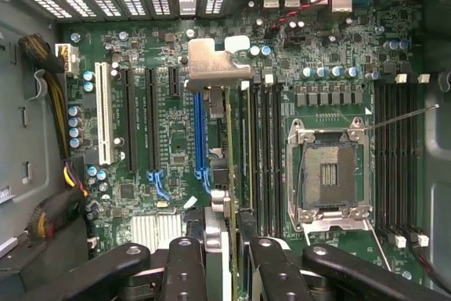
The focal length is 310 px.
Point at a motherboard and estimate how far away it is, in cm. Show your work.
Pixel: (307, 85)
Edges: (70, 132), (416, 139)
Size in pixels = sqrt((416 - 70)**2 + (139 - 132)**2) = 346 px
True size ~ 30.9 cm
Depth = focal length * true size / size in pixels = 310 * 30.9 / 346 = 27.7 cm
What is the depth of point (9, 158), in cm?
19.4
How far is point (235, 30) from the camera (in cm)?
27.3
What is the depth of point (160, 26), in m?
0.270
